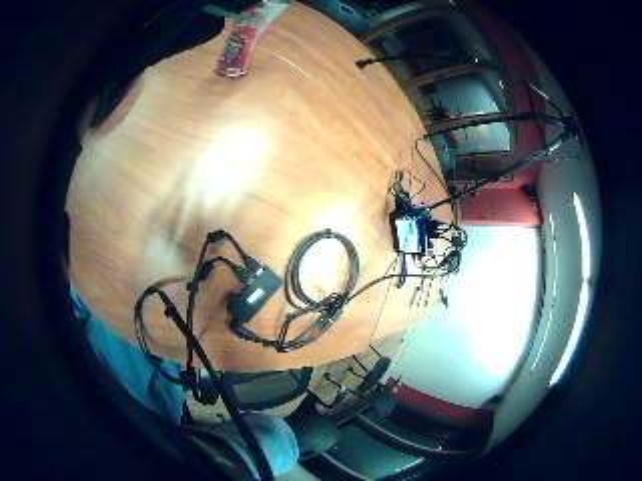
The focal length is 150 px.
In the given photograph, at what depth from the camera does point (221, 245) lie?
6.42 inches

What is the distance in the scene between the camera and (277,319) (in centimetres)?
20.3

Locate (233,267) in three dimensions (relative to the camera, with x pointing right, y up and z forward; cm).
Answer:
(-11.5, -4.5, 16.8)

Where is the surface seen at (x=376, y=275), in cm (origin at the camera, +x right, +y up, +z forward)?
(10.0, -8.8, 28.8)

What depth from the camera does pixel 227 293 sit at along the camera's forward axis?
0.544ft

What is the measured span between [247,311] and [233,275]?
49mm

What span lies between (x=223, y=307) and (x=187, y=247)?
90 millimetres

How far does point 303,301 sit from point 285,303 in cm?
2.7

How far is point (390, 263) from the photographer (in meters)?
0.309

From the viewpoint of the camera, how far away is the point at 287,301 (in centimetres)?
21.1

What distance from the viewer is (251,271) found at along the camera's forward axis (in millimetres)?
171

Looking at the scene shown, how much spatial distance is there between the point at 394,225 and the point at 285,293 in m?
0.250

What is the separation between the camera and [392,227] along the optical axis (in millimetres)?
312

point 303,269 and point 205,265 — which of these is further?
point 303,269

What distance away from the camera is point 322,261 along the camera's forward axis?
0.783 feet

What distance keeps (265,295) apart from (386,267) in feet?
0.787

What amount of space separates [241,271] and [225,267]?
24 mm

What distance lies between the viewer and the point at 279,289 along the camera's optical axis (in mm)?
206

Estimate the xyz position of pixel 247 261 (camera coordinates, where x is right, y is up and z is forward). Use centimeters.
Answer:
(-9.5, -3.7, 17.0)
